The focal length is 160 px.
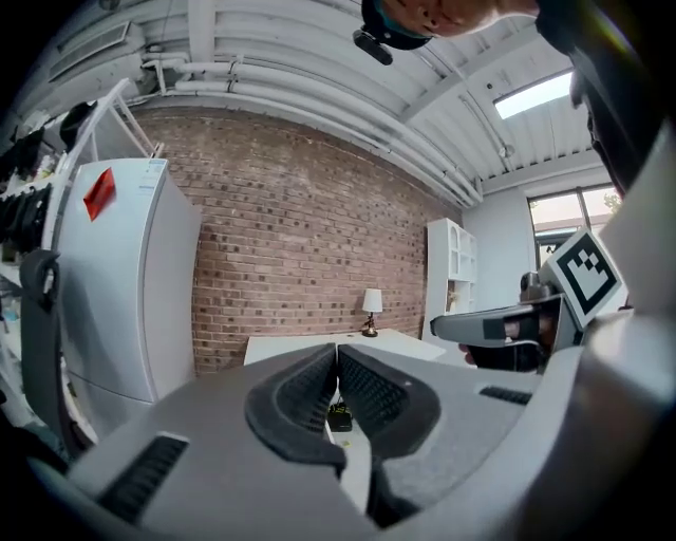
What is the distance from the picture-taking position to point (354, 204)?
135.5 cm

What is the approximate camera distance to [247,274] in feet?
3.172

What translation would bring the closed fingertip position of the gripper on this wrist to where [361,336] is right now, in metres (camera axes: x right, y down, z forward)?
(0.191, 0.492, 1.099)

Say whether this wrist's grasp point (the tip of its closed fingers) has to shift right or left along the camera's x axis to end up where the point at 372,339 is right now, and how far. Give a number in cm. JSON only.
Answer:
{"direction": "right", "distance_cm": 26.6}

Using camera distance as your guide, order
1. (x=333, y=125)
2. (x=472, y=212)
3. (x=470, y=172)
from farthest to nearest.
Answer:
(x=472, y=212) > (x=470, y=172) > (x=333, y=125)

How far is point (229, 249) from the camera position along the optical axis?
915 mm

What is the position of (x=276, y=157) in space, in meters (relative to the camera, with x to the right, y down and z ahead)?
(-0.471, -0.862, 1.047)

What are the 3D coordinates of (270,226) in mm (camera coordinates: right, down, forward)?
(-458, -292, 1039)

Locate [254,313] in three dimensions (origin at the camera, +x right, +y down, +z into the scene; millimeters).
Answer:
(-555, 300, 976)

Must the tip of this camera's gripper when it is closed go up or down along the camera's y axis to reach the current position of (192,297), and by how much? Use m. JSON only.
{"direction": "down", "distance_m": 0.130}

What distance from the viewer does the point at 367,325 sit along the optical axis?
1.383 meters

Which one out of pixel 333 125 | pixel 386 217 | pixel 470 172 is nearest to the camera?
pixel 333 125

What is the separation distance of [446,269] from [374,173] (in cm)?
126.0

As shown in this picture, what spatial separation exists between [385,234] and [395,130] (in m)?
1.063

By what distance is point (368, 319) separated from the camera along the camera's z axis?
1.389 meters

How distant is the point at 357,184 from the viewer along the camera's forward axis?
4.514 feet

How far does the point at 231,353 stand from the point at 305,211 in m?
1.146

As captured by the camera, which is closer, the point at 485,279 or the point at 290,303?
the point at 290,303

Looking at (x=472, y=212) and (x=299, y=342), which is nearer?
(x=299, y=342)

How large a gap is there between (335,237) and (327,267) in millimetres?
256

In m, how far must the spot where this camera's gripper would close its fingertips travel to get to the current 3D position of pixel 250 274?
1.041

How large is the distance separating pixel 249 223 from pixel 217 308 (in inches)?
23.56

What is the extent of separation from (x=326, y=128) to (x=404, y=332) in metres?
2.228

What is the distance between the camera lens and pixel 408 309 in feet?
5.391

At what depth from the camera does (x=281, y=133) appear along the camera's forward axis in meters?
1.057

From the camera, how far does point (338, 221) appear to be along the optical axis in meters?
1.279

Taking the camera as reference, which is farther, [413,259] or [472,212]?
[472,212]
